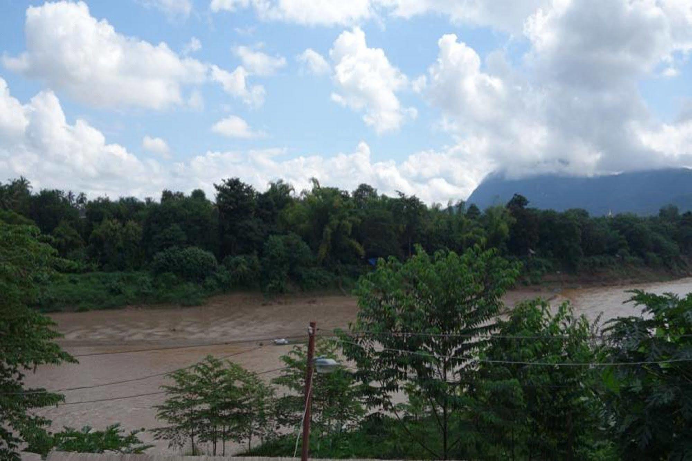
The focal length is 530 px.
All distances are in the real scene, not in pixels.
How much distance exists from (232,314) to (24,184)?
72.5 ft

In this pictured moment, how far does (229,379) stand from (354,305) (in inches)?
1104

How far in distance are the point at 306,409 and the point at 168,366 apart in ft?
62.2

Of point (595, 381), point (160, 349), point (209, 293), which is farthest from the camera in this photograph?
point (209, 293)

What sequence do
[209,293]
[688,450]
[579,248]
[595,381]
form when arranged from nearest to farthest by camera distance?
[688,450] → [595,381] → [209,293] → [579,248]

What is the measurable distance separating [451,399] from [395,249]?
37.0 metres

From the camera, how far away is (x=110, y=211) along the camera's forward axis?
45.5 m

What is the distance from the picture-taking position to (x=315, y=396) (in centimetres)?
1216

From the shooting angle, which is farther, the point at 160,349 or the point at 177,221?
the point at 177,221

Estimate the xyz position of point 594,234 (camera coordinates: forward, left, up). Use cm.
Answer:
(5822, -2710, -43)

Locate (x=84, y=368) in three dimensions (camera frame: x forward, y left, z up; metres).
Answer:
(23.41, 11.49, -6.07)

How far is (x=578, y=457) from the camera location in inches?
378

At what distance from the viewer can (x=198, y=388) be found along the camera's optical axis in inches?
472

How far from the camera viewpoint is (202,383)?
477 inches

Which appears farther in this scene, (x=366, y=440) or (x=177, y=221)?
(x=177, y=221)

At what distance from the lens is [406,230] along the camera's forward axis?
4828cm

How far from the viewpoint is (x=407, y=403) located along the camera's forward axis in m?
13.3

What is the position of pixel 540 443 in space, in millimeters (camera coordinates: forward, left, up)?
(9609, -3512, -3833)

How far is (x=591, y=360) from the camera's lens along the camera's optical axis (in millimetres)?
8656

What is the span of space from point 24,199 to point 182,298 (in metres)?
16.3

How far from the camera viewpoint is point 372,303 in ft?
33.1

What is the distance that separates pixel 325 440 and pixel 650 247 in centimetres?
6387

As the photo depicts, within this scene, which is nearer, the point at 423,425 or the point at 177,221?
the point at 423,425
